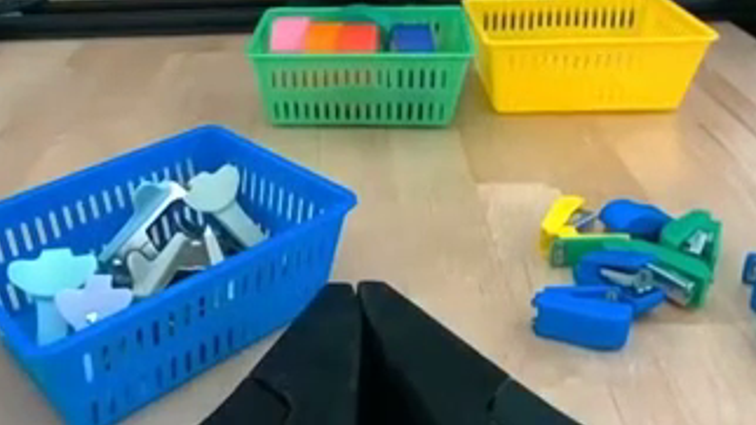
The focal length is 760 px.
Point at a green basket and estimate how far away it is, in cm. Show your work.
Position in the image: (327, 90)
Edges: (252, 65), (468, 65)
Size in the image = 468 - 252 = 216 px
Actual size ≈ 13.9 cm
Distance from the camera = focal length · actual size / size in the image = 760 · 13.9 / 216 = 48.9 cm
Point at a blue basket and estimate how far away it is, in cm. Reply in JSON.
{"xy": [102, 372], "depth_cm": 27.0}
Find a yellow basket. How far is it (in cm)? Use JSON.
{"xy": [583, 50], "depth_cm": 49.2}
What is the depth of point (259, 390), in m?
0.071
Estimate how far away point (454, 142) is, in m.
0.496
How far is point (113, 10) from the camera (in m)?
0.788
